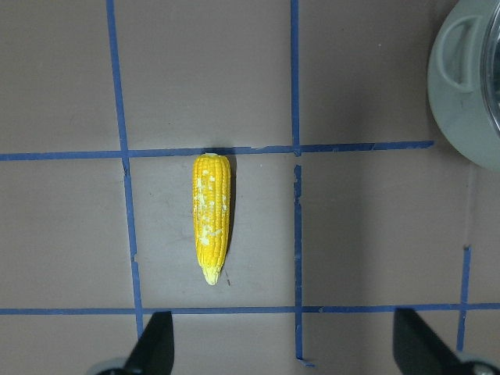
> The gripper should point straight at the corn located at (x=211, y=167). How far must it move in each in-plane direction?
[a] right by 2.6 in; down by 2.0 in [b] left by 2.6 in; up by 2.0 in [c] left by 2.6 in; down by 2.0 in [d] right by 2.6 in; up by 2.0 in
b
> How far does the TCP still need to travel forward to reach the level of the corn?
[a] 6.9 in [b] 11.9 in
b
